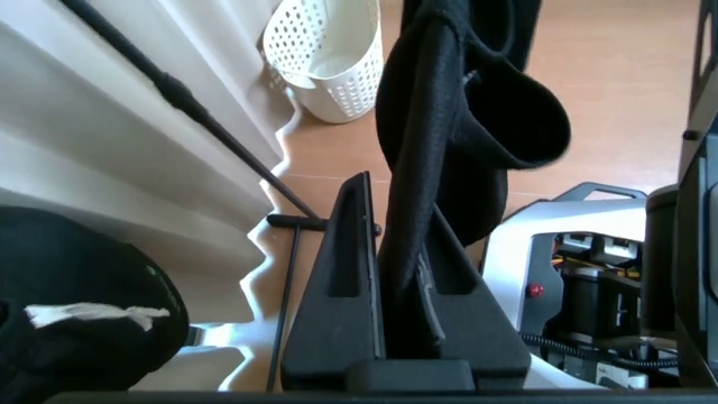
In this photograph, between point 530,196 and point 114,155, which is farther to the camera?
point 530,196

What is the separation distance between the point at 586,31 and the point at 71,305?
1551 mm

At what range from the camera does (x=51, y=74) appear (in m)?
0.502

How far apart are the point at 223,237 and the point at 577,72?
4.076ft

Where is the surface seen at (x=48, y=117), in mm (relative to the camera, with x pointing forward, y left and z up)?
(505, 433, 120)

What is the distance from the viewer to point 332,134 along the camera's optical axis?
1.330 m

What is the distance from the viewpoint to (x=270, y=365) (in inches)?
44.32

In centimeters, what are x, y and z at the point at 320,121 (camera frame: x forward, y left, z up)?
(135.7, 13.5, 30.1)

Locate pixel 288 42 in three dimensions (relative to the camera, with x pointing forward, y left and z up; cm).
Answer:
(121.9, 22.8, 53.9)

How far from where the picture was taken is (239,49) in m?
0.979

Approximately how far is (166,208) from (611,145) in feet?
4.115

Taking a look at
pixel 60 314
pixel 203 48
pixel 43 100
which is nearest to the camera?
pixel 60 314

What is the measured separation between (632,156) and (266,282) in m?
1.205

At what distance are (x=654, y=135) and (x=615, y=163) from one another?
5.82 inches

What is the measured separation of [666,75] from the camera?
44.82 inches

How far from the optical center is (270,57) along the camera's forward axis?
1.120m

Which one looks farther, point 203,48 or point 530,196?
point 530,196

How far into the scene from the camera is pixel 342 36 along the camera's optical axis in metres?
1.306

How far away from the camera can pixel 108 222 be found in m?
0.600

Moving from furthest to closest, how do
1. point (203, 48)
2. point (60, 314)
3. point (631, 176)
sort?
point (631, 176) → point (203, 48) → point (60, 314)

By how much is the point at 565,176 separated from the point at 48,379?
123.2 centimetres

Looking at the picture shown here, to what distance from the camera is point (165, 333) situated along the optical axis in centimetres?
47.1

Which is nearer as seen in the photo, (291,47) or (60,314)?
(60,314)
